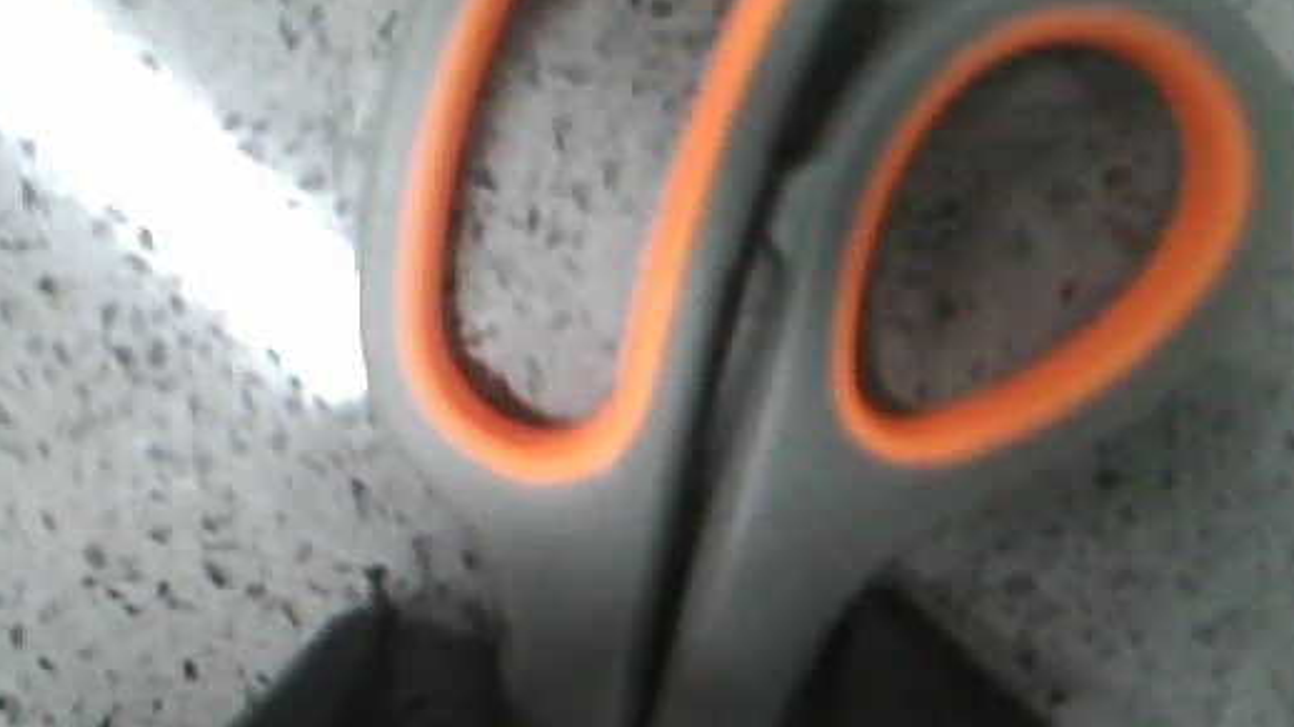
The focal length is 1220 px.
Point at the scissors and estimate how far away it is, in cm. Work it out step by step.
Position in the image: (680, 540)
Edge pixels: (416, 460), (1203, 357)
Span in the image = √((1203 - 416)² + (460 - 357)²) = 794 px
Actual span ≈ 7.2 cm
Depth = focal length · actual span / span in the image = 1220 · 7.2 / 794 = 11.1 cm
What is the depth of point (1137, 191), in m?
0.116
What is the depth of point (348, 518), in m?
0.121
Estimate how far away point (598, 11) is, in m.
0.112
